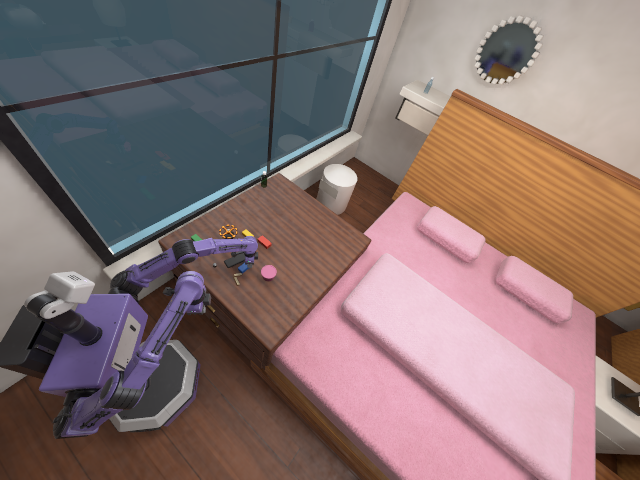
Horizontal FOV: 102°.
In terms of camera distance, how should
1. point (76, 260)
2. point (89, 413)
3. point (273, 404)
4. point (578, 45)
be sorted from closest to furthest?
point (89, 413), point (76, 260), point (273, 404), point (578, 45)

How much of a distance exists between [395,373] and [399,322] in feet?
0.978

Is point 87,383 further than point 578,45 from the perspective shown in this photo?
No

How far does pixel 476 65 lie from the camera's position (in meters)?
2.416

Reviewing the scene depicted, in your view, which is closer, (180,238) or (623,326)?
(180,238)

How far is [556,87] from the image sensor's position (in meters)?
2.246

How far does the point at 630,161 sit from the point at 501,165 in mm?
1172

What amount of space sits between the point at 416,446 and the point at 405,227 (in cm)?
158.0

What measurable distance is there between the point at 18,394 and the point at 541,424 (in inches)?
121.99

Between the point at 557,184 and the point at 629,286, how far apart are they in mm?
1009

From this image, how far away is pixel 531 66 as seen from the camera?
89.36 inches

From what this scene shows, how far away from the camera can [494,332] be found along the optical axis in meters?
1.733

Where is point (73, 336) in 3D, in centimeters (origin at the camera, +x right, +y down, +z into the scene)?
(-80.3, 31.4, 84.6)

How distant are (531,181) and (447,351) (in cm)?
152.9

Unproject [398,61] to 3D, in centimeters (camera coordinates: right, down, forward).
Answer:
(86.9, -197.7, 287.6)

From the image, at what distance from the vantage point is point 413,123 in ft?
8.571

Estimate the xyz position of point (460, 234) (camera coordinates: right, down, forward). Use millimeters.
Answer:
(1204, -47, 2225)

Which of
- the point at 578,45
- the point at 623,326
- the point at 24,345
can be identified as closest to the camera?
the point at 24,345

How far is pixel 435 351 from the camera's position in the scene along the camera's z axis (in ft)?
5.141

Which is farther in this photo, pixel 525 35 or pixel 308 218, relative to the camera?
pixel 525 35

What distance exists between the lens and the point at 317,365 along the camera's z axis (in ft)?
4.943

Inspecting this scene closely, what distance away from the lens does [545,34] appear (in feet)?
6.963

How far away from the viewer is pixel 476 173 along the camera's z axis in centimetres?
227.1
